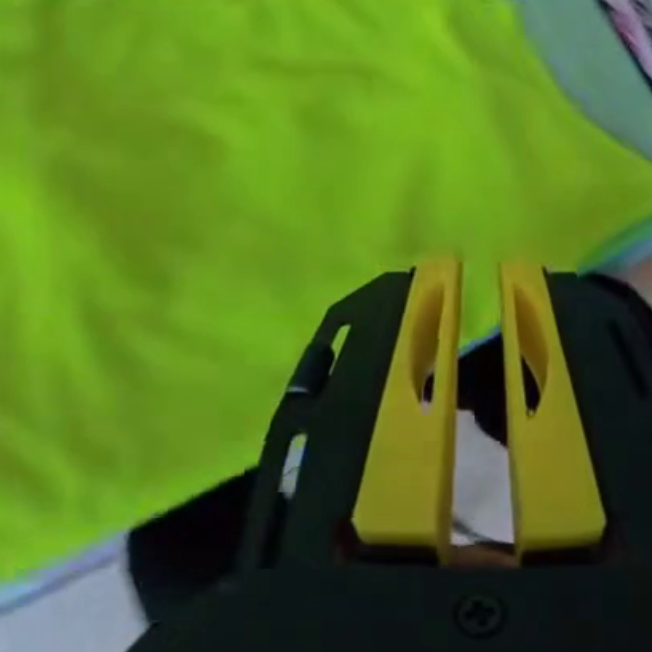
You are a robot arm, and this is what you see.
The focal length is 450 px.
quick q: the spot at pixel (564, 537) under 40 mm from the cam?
No
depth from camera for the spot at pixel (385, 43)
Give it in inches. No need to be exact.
14 in
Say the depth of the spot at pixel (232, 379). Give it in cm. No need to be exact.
25 cm
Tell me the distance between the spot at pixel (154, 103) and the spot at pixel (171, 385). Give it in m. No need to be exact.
0.17 m
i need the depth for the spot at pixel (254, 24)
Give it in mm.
299 mm
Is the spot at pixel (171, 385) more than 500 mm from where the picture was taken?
No
